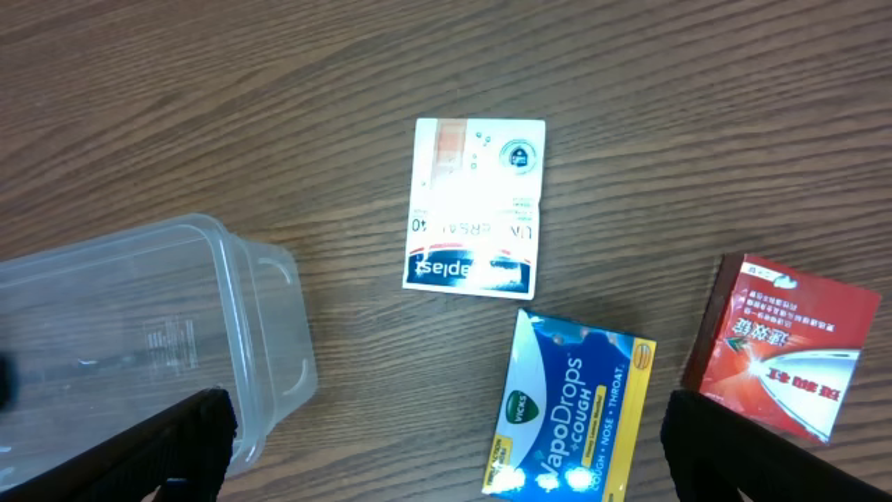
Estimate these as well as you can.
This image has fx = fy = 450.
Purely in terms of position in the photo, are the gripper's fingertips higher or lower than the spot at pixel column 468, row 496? In the photo, the gripper's fingertips appear higher than the spot at pixel column 468, row 496.
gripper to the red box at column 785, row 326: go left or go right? From what I can see, right.
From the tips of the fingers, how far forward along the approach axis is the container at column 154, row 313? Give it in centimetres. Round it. Close to 22 centimetres.
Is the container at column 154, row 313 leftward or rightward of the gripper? My answer: left.
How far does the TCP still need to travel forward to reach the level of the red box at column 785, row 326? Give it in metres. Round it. Approx. 0.14 metres.
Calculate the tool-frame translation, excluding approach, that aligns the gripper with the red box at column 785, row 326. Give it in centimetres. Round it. Move 19 centimetres right and 7 centimetres down.
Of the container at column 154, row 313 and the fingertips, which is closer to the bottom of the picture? The fingertips are closer to the bottom edge than the container at column 154, row 313.
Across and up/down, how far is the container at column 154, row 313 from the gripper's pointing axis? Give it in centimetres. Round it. Move 22 centimetres left and 12 centimetres down.
